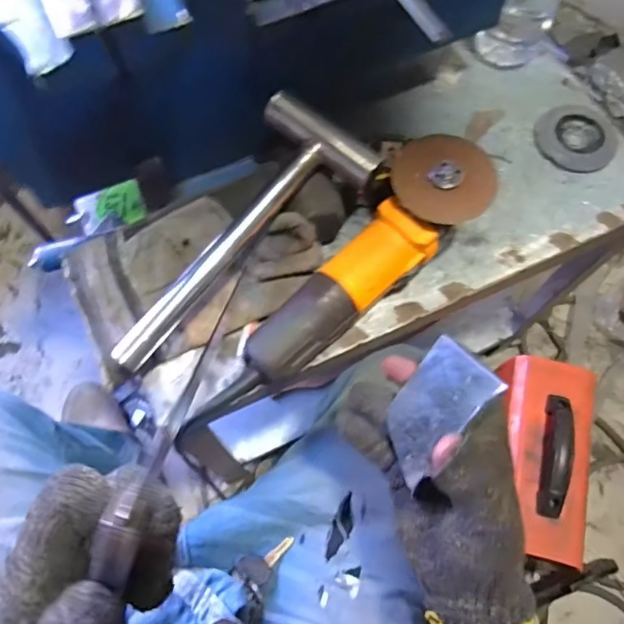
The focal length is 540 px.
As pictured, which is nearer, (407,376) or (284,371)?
(407,376)

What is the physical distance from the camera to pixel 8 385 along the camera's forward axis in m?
1.048

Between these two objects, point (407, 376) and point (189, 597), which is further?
point (189, 597)

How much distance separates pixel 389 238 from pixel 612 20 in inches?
50.63

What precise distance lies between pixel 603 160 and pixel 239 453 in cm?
66.4

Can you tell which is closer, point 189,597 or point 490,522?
point 490,522

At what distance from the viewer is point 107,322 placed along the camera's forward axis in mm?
515

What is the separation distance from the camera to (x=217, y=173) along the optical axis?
0.585 metres

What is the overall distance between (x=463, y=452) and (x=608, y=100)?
1363 millimetres

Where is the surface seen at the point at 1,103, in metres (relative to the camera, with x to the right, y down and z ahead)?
(-0.241, -0.162, 0.417)

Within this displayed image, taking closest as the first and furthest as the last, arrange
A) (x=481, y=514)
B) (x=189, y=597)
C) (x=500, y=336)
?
(x=481, y=514)
(x=189, y=597)
(x=500, y=336)

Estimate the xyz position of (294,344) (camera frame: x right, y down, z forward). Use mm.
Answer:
(-15, 29, 478)

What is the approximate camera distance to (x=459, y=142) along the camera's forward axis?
50.8cm

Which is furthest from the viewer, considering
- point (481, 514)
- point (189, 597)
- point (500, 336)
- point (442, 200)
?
point (500, 336)

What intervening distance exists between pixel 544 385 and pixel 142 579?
75.2cm

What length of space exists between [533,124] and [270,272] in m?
0.366

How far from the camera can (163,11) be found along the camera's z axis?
34.6 cm

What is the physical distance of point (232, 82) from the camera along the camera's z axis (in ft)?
1.621

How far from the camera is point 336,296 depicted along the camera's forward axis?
19.18 inches

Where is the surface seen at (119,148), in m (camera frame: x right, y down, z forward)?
(-0.183, -0.155, 0.511)

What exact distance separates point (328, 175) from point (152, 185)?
19.3 cm

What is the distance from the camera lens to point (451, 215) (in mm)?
496

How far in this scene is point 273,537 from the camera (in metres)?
0.504
